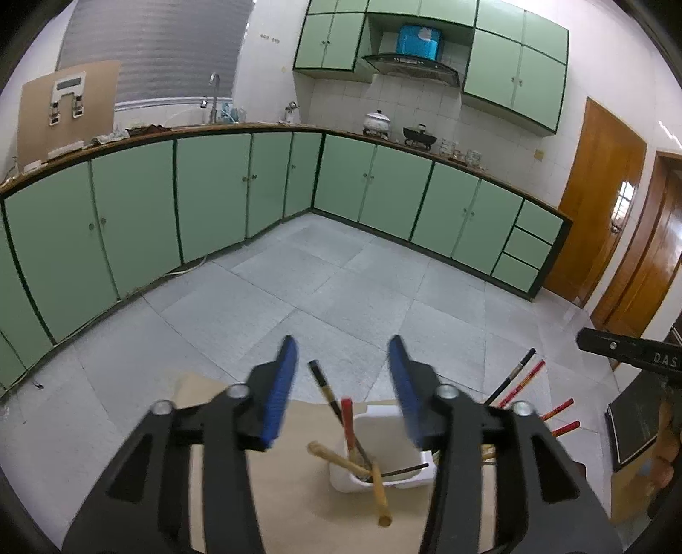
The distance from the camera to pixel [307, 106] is eight feet.
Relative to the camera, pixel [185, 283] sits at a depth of four feet.
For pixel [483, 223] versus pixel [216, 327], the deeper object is pixel [483, 223].
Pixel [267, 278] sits five feet from the camera.
